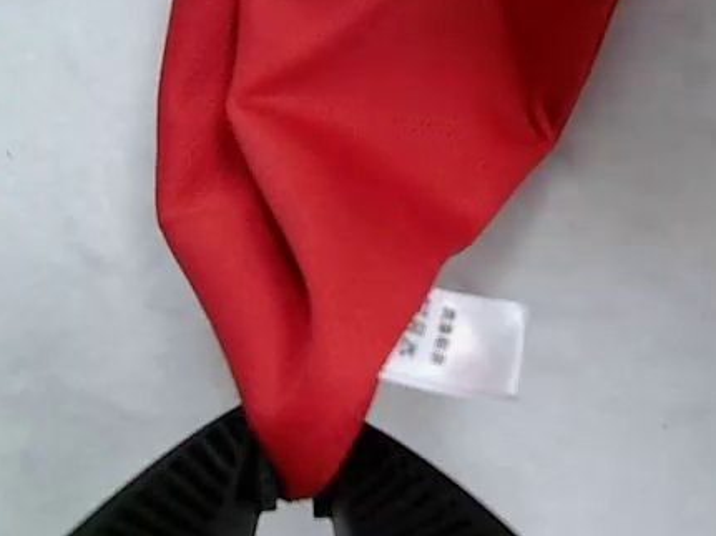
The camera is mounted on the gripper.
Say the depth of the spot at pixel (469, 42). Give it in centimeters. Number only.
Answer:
13.6
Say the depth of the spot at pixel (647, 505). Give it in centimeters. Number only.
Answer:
14.7
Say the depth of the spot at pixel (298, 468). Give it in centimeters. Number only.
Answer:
11.7
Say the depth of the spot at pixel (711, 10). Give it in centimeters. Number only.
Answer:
14.4
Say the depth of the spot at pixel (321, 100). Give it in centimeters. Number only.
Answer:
13.5
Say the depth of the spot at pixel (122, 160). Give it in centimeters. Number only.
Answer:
17.8
